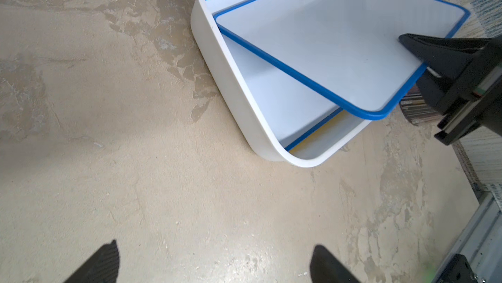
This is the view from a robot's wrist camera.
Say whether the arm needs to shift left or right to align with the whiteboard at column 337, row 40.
Right.
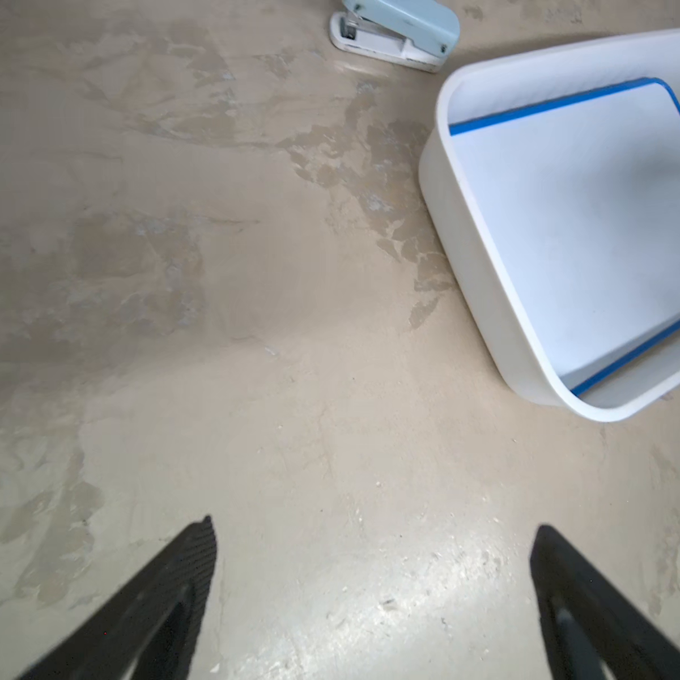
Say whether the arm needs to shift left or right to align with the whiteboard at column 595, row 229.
Right.
